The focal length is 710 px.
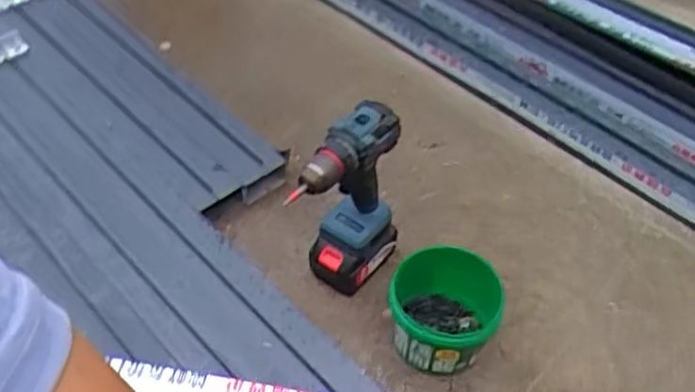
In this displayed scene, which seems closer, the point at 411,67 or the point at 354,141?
the point at 354,141

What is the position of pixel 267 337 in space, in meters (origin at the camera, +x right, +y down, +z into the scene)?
(-0.095, 0.170, 0.849)

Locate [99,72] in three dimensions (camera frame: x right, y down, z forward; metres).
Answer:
(-0.392, -0.196, 1.119)

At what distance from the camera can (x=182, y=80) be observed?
1.13 m

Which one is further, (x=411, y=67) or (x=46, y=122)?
(x=411, y=67)

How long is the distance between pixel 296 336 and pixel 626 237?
1.719 feet

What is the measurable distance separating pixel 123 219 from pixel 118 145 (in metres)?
0.15

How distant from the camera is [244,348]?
0.83 m

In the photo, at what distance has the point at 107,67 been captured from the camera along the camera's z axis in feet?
3.69

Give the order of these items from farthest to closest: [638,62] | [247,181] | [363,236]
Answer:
1. [247,181]
2. [363,236]
3. [638,62]

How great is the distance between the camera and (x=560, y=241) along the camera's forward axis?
1.03 metres

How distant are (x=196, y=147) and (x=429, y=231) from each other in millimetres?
362

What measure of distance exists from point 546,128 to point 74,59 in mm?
754

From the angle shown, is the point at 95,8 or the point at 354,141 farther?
the point at 95,8

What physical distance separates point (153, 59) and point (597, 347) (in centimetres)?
80.6

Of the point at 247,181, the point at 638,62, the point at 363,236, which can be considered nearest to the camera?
the point at 638,62

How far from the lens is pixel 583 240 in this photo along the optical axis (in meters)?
1.05

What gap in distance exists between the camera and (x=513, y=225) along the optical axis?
1025 millimetres

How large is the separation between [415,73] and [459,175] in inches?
8.26

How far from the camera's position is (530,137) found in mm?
1126

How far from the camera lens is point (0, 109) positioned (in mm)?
1053

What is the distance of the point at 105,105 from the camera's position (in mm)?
1093

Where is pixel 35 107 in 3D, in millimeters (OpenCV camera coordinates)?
(-468, -132, 1060)
